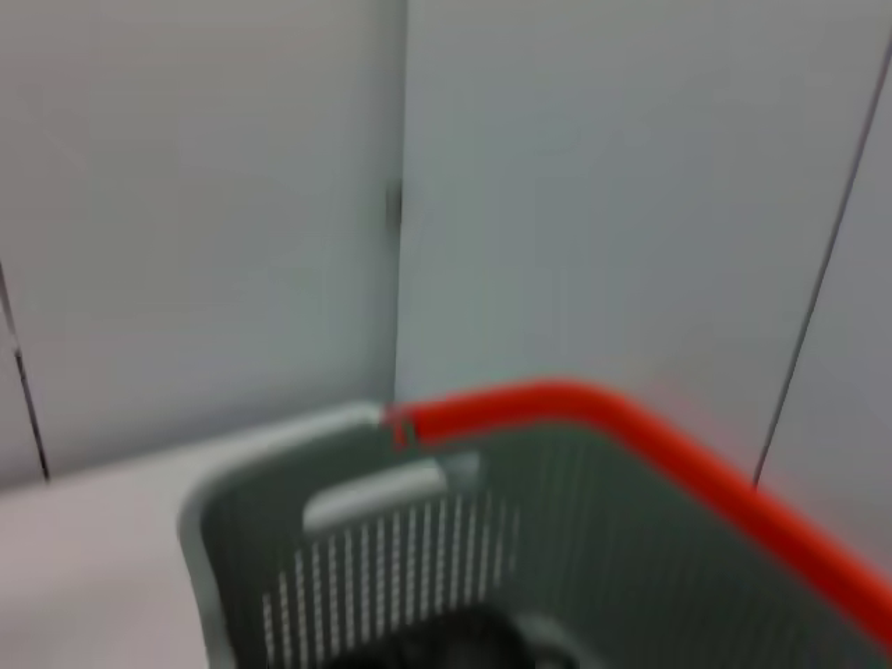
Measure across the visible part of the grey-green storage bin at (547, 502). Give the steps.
Actual size ≈ 29.7 cm
Edge pixels: (180, 526), (806, 526)
Size in pixels = 806 − 180 = 626 px
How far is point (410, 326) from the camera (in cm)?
76.3
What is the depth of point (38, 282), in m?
0.587
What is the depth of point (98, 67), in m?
0.546
